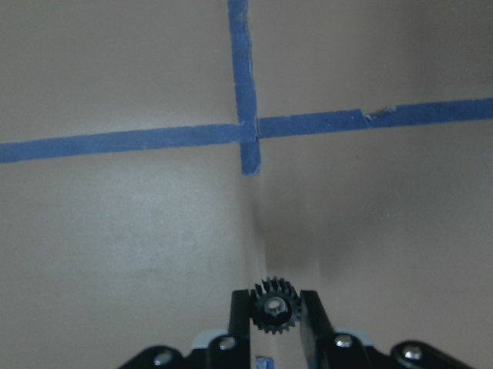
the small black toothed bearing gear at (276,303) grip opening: 2.0 centimeters
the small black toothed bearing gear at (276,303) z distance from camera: 14.9 centimeters
